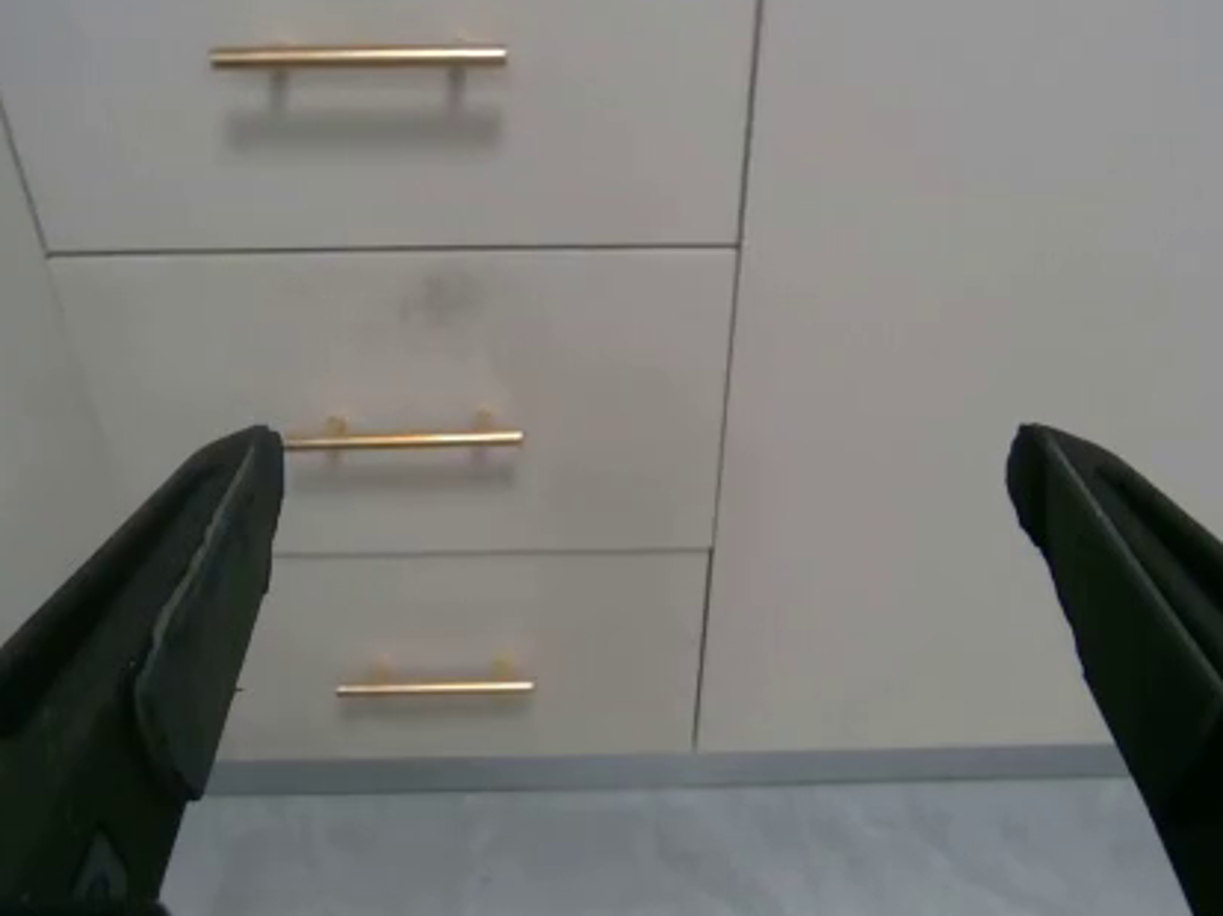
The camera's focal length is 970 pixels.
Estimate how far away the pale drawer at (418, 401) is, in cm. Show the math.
Actual size ≈ 40.4 cm
Edges: (97, 406), (721, 398)
Size in pixels = √((721 − 97)² + (406 − 398)²) = 624 px
Depth = focal length × actual size / size in pixels = 970 × 40.4 / 624 = 62.8 cm
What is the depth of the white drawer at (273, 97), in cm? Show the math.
Actual size ≈ 39.7 cm
Edges: (4, 97), (745, 97)
Size in pixels = 745 − 4 = 741 px
Depth = focal length × actual size / size in pixels = 970 × 39.7 / 741 = 52.0 cm
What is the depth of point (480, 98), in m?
0.52
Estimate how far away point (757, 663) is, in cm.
77.7
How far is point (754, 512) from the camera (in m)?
0.69
